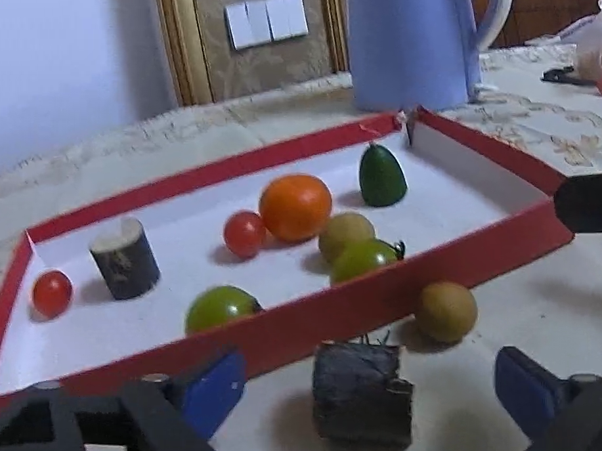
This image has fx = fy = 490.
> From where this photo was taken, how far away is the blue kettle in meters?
0.480 metres from the camera.
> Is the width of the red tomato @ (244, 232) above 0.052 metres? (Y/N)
N
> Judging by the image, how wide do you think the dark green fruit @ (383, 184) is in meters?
Roughly 0.029 metres.
